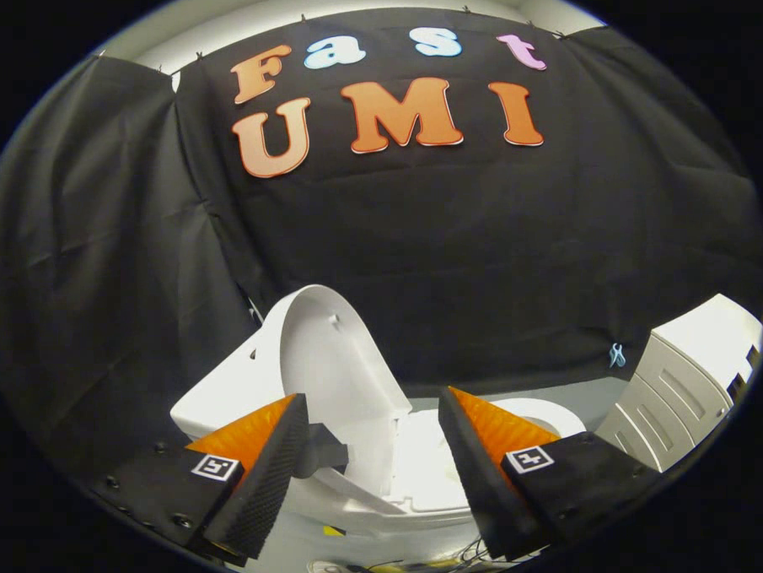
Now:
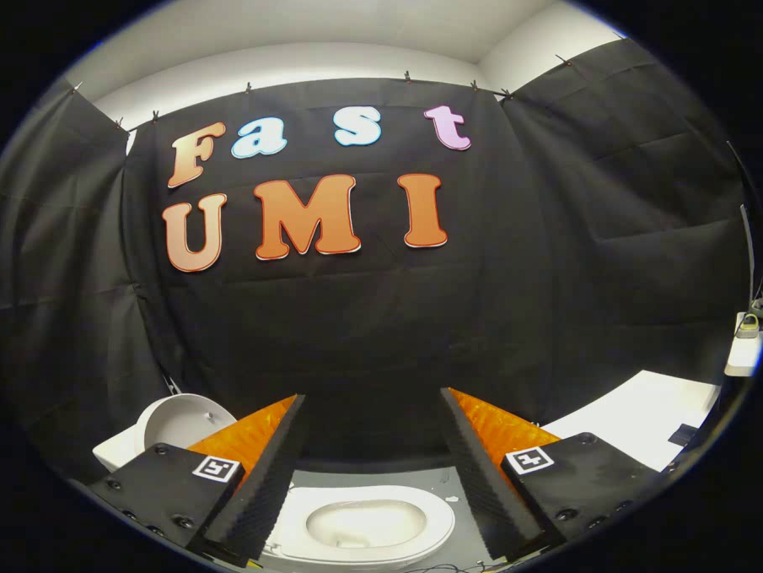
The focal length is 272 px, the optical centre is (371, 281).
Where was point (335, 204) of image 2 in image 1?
[432, 102]
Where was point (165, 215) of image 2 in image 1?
[236, 128]
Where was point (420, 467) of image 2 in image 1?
[503, 386]
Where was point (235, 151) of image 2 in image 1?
[309, 63]
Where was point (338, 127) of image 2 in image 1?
[417, 42]
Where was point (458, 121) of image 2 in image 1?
[529, 47]
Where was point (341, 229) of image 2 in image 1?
[441, 124]
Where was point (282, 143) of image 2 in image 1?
[361, 53]
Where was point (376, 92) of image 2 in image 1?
[443, 18]
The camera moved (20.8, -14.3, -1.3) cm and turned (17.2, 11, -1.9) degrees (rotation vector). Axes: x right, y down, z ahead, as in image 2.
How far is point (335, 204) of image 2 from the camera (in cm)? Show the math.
In image 1: (432, 102)
Lens distortion: too large to triangulate
Estimated depth ≈ 96.6 cm
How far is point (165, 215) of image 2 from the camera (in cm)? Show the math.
In image 1: (236, 128)
Lens distortion: too large to triangulate
Estimated depth ≈ 91.9 cm
